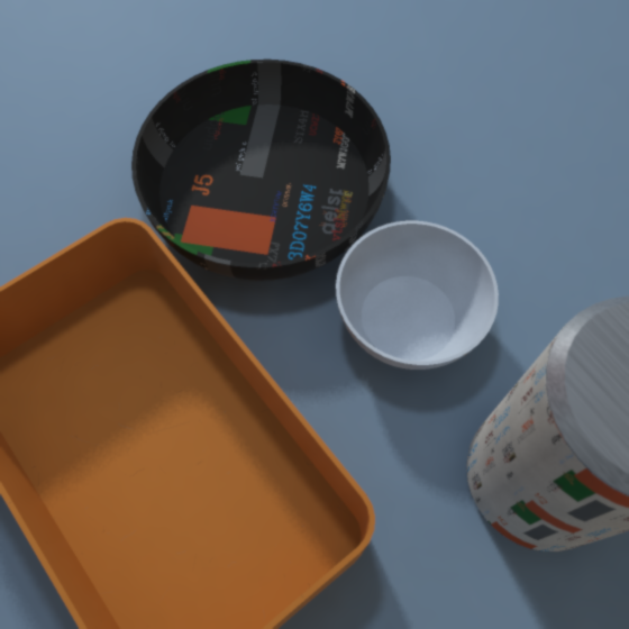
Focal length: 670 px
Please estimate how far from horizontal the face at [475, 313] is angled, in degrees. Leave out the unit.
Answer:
66
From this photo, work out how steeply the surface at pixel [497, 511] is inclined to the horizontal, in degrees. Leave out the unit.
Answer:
90
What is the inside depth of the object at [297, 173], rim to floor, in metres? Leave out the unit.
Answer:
0.026
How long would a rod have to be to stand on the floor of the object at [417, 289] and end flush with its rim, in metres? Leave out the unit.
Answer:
0.031
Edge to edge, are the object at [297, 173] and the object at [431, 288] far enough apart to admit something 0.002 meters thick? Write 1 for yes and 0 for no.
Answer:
1
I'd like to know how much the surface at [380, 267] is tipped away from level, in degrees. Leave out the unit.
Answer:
60
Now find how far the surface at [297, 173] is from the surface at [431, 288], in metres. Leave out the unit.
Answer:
0.098
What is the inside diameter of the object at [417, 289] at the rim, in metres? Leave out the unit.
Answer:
0.072
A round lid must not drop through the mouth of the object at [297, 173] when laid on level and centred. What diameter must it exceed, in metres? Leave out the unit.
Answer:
0.128
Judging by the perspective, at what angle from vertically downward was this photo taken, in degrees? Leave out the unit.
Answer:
25
